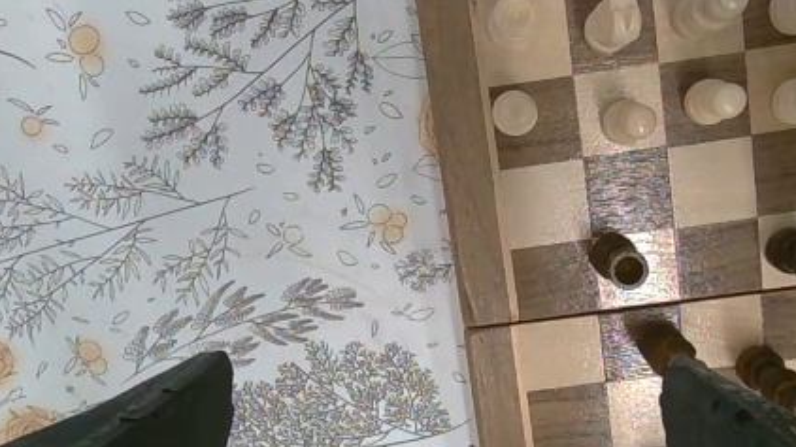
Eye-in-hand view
left or right: the pale pawn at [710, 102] position relative to gripper in the image? Answer: right
Would moving the gripper ahead by 30 cm leave its fingertips short of the pale pawn? Answer: no
